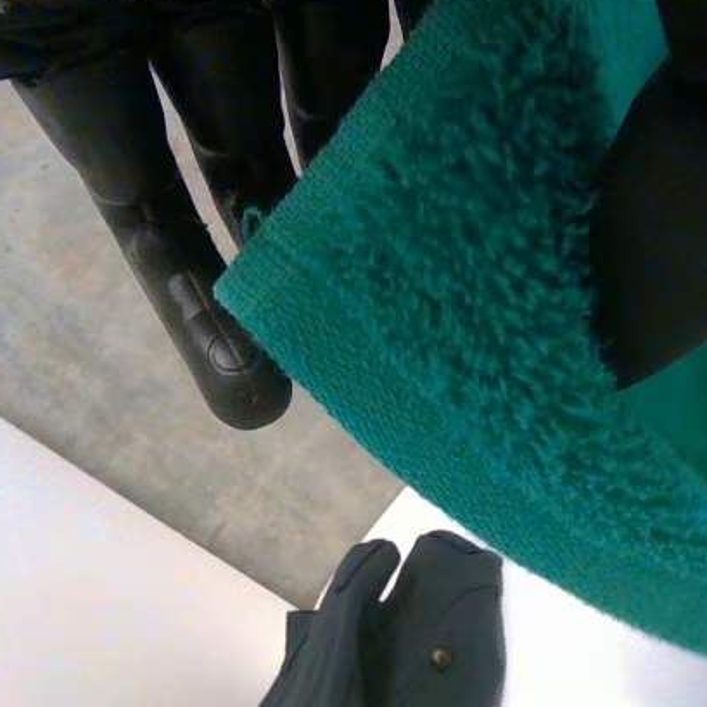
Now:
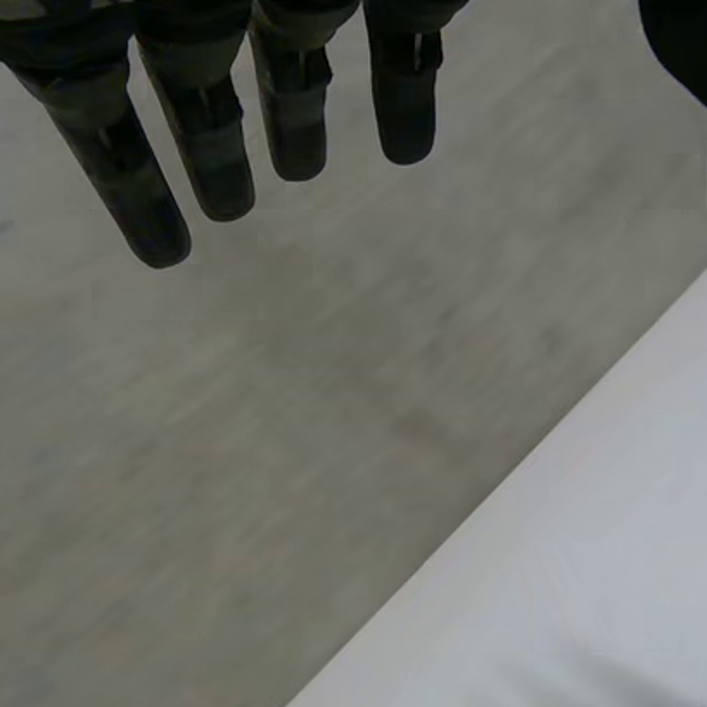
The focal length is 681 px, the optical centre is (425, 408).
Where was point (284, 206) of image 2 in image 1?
out of view
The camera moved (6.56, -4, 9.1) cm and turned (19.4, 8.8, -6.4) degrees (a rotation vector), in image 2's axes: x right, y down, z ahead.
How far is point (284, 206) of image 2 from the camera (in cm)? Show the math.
Match in image 1: out of view, so can't triangulate
Depth by eye: about 66.5 cm
